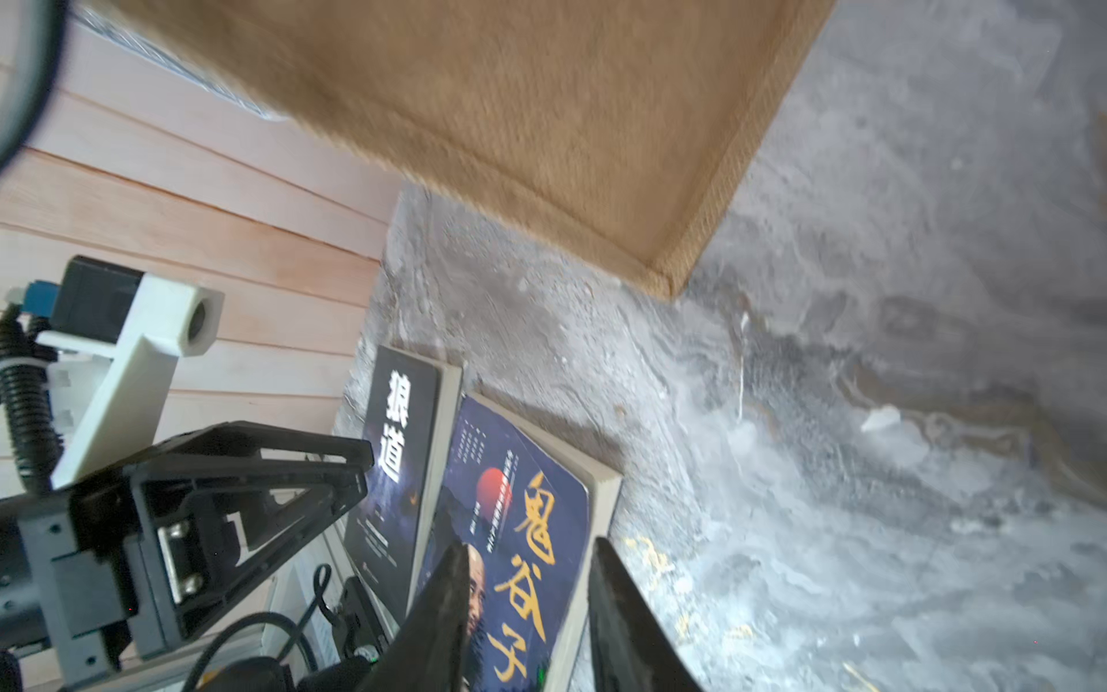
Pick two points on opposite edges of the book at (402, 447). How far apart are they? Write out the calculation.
True span ≈ 22.8 cm
Endpoints: (373, 595), (421, 357)
Span in the image = √((421 − 373)² + (595 − 357)²) = 243 px
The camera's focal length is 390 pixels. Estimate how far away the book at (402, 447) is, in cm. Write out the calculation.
Distance from the camera = focal length × true span ÷ span in the image = 390 × 22.8 ÷ 243 = 36.6 cm
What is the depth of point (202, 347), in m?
0.171
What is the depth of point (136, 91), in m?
0.349
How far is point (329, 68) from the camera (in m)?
0.092
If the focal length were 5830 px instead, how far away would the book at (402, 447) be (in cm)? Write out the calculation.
Distance from the camera = focal length × true span ÷ span in the image = 5830 × 22.8 ÷ 243 = 547.0 cm
